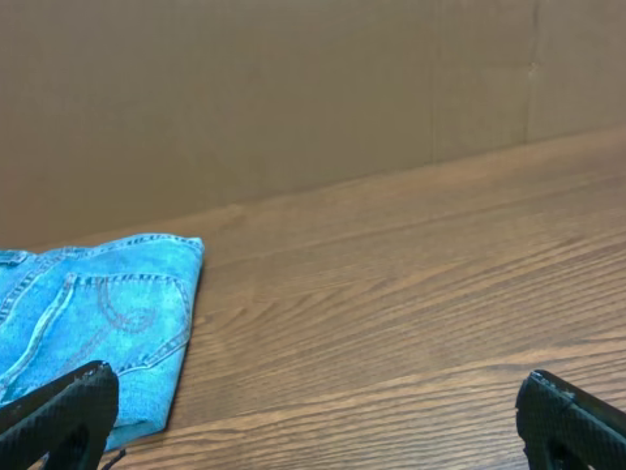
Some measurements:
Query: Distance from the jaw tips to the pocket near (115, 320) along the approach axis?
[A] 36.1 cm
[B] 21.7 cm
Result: B
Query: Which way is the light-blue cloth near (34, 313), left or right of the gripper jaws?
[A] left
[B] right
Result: A
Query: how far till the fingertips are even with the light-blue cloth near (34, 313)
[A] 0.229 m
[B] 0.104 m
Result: A
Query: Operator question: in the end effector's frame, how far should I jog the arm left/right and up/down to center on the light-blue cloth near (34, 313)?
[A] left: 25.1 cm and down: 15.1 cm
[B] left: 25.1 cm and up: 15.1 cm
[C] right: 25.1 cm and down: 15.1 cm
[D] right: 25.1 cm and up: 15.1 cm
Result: A
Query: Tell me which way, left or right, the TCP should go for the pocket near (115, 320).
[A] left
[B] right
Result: A
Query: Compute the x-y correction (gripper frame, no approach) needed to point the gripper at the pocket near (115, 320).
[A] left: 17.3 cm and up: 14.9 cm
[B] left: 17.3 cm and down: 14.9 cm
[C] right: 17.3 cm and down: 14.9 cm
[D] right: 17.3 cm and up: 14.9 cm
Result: B
